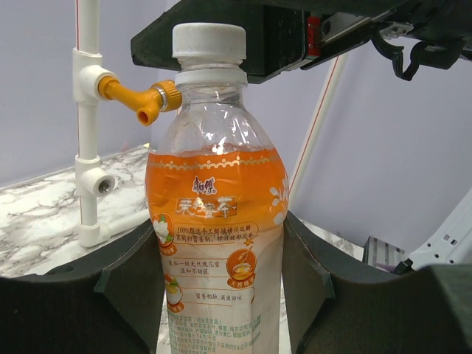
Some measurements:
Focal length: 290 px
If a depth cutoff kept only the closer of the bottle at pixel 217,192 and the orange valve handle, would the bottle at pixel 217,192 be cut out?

no

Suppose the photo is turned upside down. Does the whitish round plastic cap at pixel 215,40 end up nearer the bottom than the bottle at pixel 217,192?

yes

